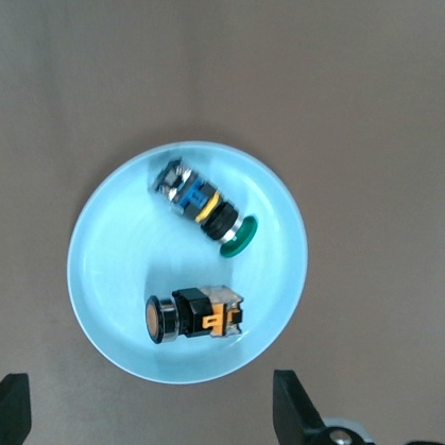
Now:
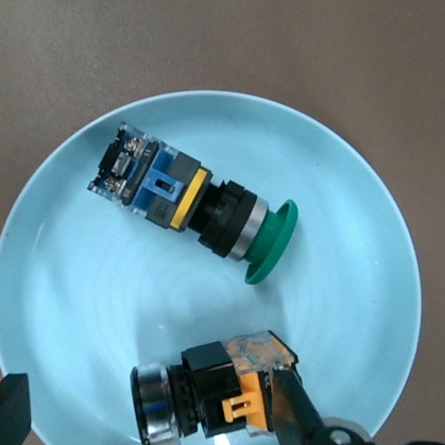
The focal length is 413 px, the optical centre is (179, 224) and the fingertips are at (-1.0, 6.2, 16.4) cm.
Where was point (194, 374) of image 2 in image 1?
[189, 302]
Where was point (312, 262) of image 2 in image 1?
[252, 250]
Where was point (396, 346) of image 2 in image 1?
[286, 302]
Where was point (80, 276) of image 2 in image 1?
[119, 238]
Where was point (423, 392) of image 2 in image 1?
[297, 324]
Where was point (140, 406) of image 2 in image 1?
[160, 315]
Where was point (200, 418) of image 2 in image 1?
[187, 326]
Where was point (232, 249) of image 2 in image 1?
[221, 238]
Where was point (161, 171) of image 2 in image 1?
[196, 189]
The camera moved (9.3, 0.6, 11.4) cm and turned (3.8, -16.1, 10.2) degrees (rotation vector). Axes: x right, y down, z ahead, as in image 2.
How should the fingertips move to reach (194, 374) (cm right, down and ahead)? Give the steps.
Match in image 1: (189, 302)
Lens distortion: small
Corrected for the turn = (189, 302) rotated by (-3.8, 16.1, -10.2) degrees = (327, 322)
Disparity in x = 327 - 194 = 133 px
Pixels from centre = 327 - 179 = 148 px
Depth = (focal length * move right - pixels from centre * move ahead) / disparity = (413 * 9.3 - 148 * 11.4) / 133 = (3840.9 - 1687.2) / 133 = 2153.7 / 133 = 16.2 cm
Right of the camera = (x - centre x) * depth / focal length = (194 - 179) * 16.2 / 413 = 0.6 cm
Down from the camera = (y - centre y) * depth / focal length = (374 - 224) * 16.2 / 413 = 5.9 cm
From the fingertips = (right, down, depth) - fingertips = (0.6, 5.9, 16.2) - (-1.0, 6.2, 16.4) = (1.6, -0.3, -0.2) cm
Between the fingers? yes
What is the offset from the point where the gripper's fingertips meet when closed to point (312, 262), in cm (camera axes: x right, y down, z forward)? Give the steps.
Match in image 1: (252, 250)
Lens distortion: small
Corrected for the turn = (252, 250) rotated by (-3.8, 16.1, -10.2) degrees = (388, 256)
Disparity in x = 388 - 312 = 76 px
Pixels from centre = 388 - 179 = 209 px
Depth = (focal length * move right - pixels from centre * move ahead) / disparity = (413 * 9.3 - 209 * 11.4) / 76 = (3840.9 - 2382.6) / 76 = 1458.3 / 76 = 19.2 cm
Right of the camera = (x - centre x) * depth / focal length = (312 - 179) * 19.2 / 413 = 6.2 cm
Down from the camera = (y - centre y) * depth / focal length = (262 - 224) * 19.2 / 413 = 1.8 cm
From the fingertips = (right, down, depth) - fingertips = (6.2, 1.8, 19.2) - (-1.0, 6.2, 16.4) = (7.2, -4.4, 2.8) cm
Between the fingers? no
